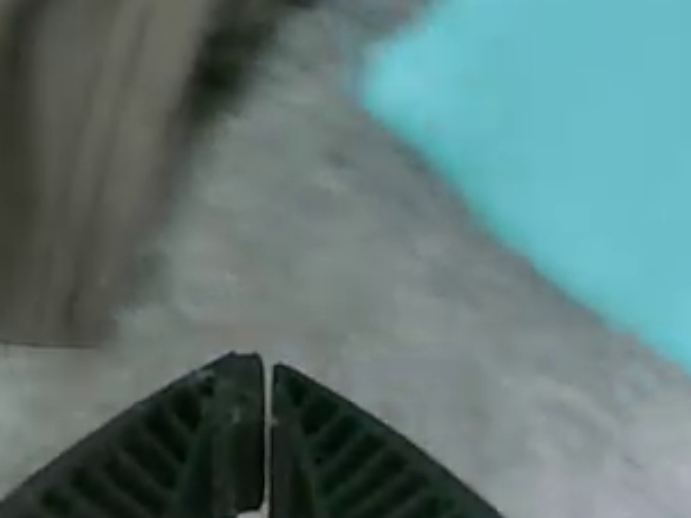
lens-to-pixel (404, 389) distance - 25.5cm
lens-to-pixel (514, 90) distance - 18.6cm
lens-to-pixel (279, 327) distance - 24.7cm
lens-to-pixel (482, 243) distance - 24.6cm
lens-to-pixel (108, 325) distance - 24.2cm
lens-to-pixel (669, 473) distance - 27.1cm
